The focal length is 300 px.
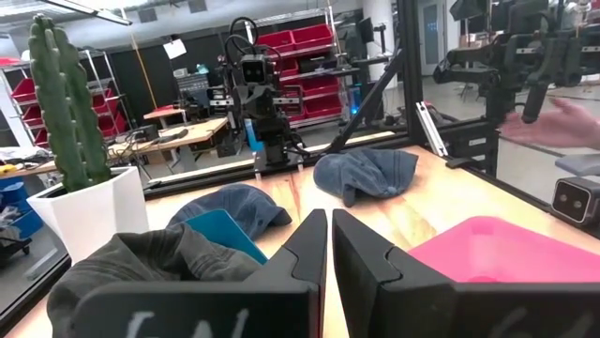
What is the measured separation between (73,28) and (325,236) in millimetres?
5331

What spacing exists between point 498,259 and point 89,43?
5.203 m

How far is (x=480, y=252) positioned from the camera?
31.6 centimetres

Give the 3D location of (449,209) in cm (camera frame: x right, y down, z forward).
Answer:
(22.7, 5.9, 46.7)

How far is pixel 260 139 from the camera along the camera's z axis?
2.448 ft

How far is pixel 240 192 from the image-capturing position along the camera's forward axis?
1.752 ft

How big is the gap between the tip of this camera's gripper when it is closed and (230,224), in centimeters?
32.3

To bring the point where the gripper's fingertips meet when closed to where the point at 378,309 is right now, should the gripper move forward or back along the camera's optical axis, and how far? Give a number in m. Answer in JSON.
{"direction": "back", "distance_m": 0.048}

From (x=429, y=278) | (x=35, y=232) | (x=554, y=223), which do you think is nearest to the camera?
(x=429, y=278)

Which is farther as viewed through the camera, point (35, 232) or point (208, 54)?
point (208, 54)

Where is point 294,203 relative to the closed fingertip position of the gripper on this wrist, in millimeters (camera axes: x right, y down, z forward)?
(-25, 42, 484)

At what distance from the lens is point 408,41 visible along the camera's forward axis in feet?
2.339

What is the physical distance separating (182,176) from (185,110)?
10.986 ft

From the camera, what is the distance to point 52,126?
0.417m

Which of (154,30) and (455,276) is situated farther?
(154,30)

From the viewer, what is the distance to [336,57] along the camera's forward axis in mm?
4214

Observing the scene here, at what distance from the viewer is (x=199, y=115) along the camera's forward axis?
393.3 centimetres

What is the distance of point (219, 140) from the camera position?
2.115 m

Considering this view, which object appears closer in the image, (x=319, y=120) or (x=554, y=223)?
(x=554, y=223)

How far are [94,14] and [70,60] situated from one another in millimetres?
4310

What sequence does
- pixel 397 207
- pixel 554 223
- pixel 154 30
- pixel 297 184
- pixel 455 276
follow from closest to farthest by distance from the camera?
pixel 455 276 < pixel 554 223 < pixel 397 207 < pixel 297 184 < pixel 154 30

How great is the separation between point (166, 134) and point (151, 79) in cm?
265.6

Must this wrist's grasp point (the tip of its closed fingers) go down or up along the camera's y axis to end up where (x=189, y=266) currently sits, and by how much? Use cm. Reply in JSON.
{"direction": "down", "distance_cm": 6.6}

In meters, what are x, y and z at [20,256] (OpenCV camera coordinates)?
(-2.319, 0.697, 2.469)

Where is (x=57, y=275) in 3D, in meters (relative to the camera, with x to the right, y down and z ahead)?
(-0.385, 0.163, 0.472)

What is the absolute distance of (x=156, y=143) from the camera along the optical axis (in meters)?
1.909

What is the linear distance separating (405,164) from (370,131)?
1.078 feet
